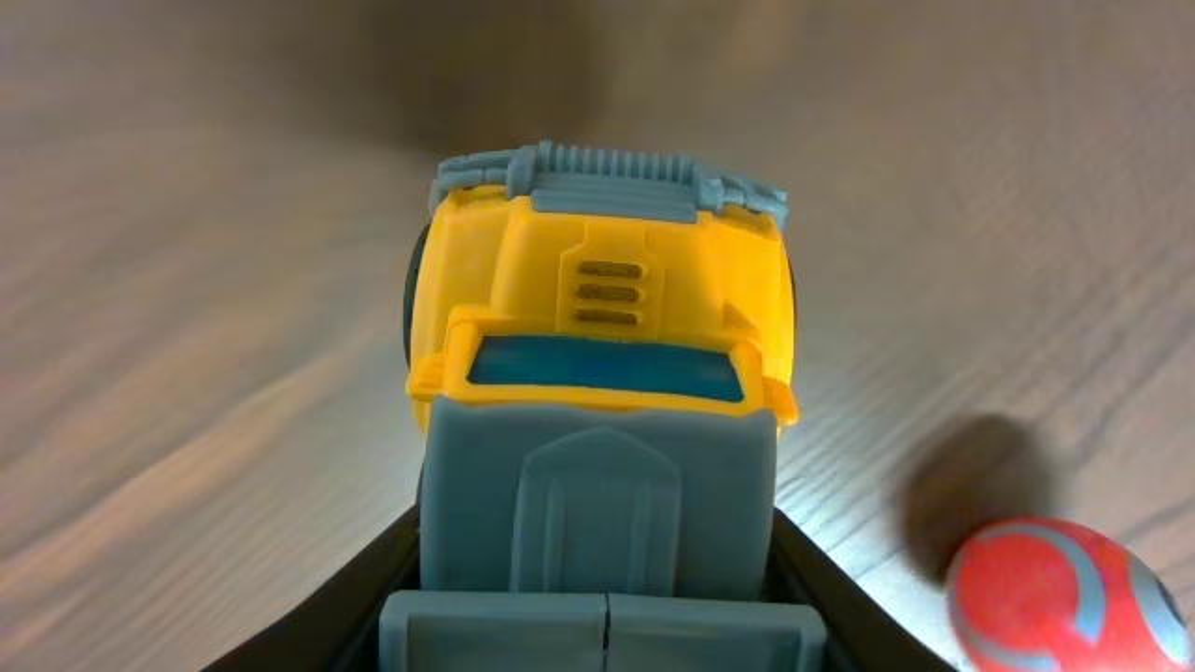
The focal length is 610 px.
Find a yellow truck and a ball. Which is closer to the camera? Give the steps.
Yellow truck: at (598, 376), depth ≈ 7.2 cm
Ball: at (1055, 598), depth ≈ 16.9 cm
Comparison: 7.2 < 16.9
Closer: yellow truck
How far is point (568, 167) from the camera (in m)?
0.087
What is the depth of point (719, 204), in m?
0.084
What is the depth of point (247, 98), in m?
0.165
